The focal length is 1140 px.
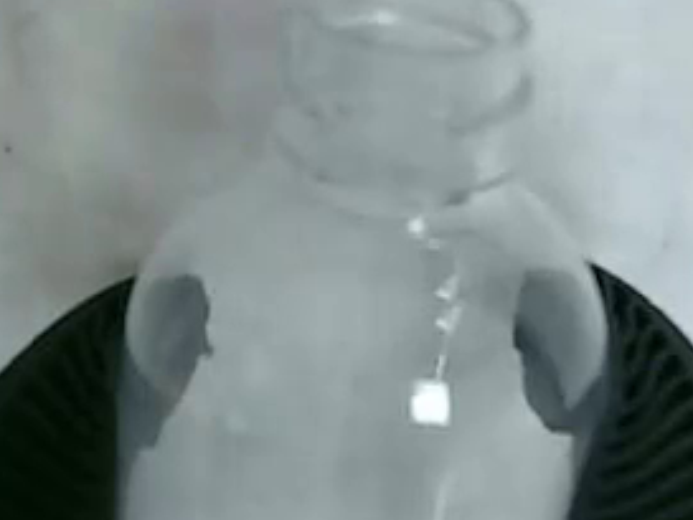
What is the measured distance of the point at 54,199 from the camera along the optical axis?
13.4cm

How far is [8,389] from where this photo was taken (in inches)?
4.35

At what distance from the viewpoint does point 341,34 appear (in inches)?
4.76

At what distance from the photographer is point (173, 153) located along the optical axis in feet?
0.43

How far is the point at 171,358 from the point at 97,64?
0.03 metres

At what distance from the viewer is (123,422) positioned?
0.363 ft

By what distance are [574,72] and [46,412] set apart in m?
0.06

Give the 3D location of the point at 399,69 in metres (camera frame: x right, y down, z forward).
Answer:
(0.006, -0.020, 0.120)

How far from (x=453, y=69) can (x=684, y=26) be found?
2.5 cm

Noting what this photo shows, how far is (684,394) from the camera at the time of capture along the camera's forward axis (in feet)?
0.36

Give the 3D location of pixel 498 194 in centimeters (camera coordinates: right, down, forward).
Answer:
(1.7, -0.7, 12.6)

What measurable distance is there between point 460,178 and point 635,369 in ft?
0.09

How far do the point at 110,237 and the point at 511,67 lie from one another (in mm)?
51

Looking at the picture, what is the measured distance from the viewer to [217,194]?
131mm

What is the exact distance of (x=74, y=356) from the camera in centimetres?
11.6

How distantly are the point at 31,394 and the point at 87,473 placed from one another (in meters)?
0.01

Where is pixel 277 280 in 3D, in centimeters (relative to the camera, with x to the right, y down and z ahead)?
(-0.8, 0.2, 12.6)

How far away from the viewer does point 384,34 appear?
0.12 metres
